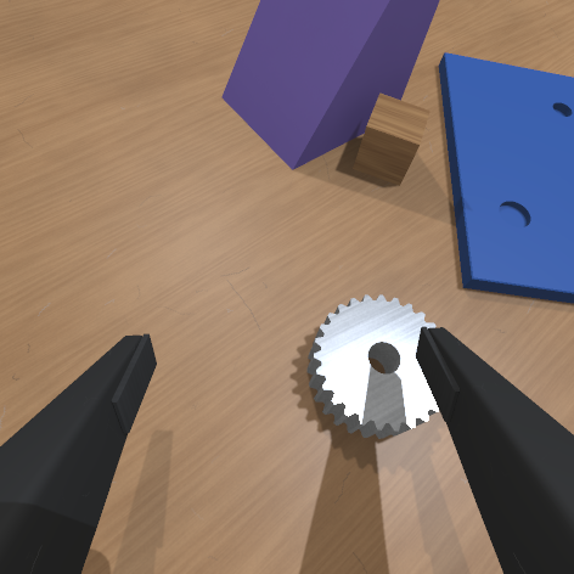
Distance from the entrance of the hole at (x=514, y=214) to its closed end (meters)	0.003m
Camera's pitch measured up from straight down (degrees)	30 degrees
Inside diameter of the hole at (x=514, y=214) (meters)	0.016m
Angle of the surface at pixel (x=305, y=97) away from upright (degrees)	31 degrees
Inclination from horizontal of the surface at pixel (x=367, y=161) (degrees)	90 degrees
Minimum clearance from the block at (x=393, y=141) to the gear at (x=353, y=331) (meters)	0.075m
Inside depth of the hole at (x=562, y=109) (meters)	0.004m
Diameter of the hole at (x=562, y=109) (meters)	0.012m
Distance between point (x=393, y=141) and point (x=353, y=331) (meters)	0.095m
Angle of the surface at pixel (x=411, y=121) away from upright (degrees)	90 degrees
